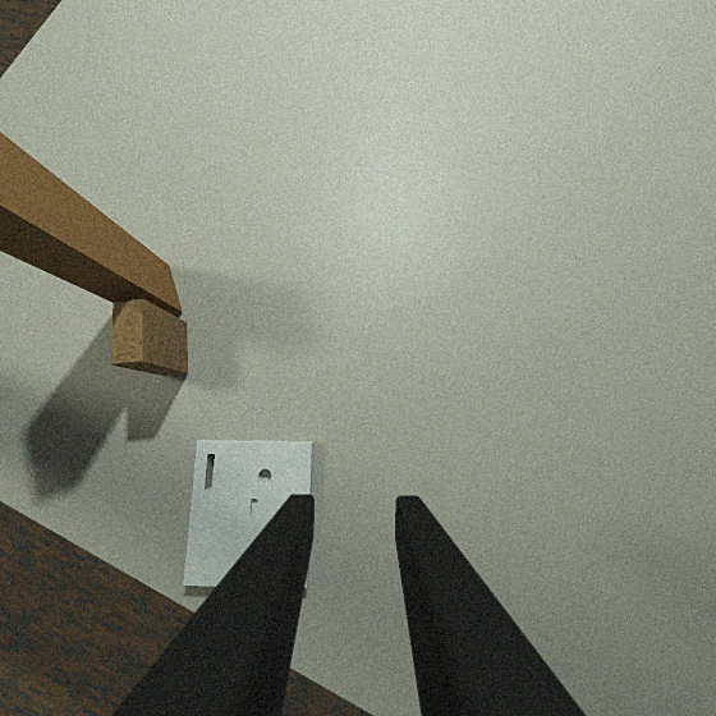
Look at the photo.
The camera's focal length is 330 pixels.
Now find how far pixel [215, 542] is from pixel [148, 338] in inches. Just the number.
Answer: 7
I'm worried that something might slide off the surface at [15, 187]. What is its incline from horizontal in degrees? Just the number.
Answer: 90
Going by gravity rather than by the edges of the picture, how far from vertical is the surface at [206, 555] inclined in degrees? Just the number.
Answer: 90
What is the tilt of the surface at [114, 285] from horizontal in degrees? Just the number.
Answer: 90
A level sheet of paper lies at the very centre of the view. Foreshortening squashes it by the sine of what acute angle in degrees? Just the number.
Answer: 80
